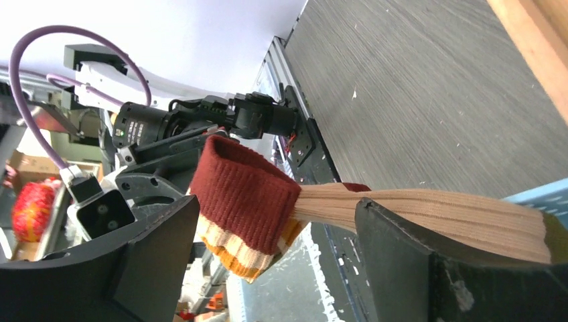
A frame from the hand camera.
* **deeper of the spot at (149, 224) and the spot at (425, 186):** spot at (425, 186)
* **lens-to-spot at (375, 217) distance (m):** 0.117
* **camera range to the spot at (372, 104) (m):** 0.426
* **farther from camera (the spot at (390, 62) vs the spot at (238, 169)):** spot at (390, 62)
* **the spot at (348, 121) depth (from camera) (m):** 0.471
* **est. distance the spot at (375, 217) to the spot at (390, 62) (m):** 0.349
